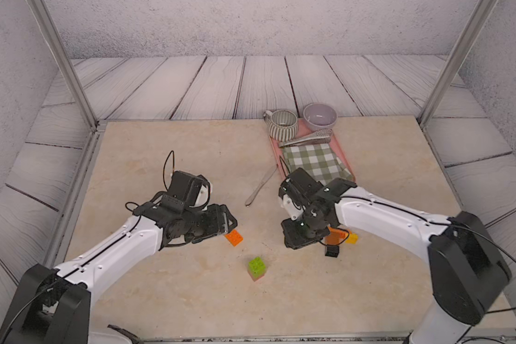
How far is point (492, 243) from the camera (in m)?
0.485
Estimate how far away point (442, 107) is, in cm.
118.3
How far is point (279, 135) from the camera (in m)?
1.131
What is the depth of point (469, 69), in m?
1.033
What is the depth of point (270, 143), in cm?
115.8
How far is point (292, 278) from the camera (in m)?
0.880
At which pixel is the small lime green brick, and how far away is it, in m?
(257, 267), 0.845 m
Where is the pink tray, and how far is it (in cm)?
(303, 133), 118.6 cm
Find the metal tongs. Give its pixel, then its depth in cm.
(315, 137), 113.0 cm
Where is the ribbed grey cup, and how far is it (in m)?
(283, 124), 1.129 m
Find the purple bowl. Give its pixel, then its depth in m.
(318, 117), 1.205 m
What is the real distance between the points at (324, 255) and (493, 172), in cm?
50.7
